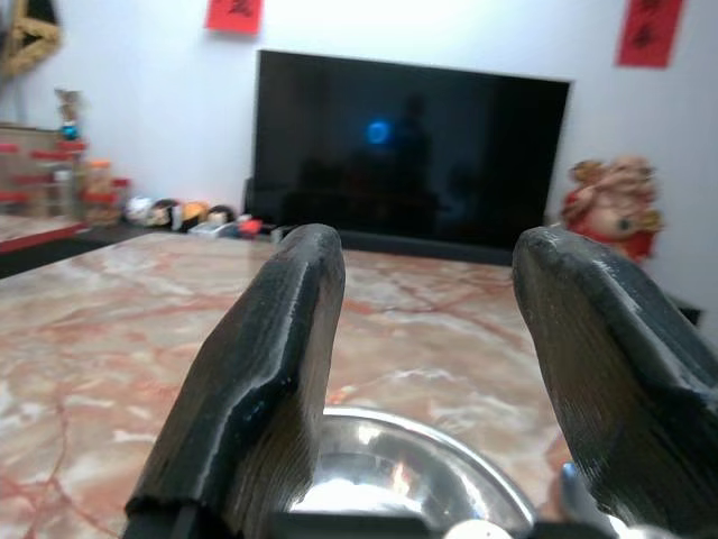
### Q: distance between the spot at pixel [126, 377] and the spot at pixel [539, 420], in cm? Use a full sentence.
Between the spot at pixel [126, 377] and the spot at pixel [539, 420], the distance is 32.7 centimetres.

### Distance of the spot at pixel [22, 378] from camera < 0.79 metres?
Yes

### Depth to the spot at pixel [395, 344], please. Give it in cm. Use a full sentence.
The z-distance from the camera to the spot at pixel [395, 344] is 46.7 centimetres.

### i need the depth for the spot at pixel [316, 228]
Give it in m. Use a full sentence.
The estimated depth of the spot at pixel [316, 228] from the camera is 0.092 metres.

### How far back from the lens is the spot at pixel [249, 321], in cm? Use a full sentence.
The spot at pixel [249, 321] lies at roughly 6.4 centimetres from the camera.

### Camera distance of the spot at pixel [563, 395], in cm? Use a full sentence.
Seen from the camera, the spot at pixel [563, 395] lies at a depth of 8.0 centimetres.

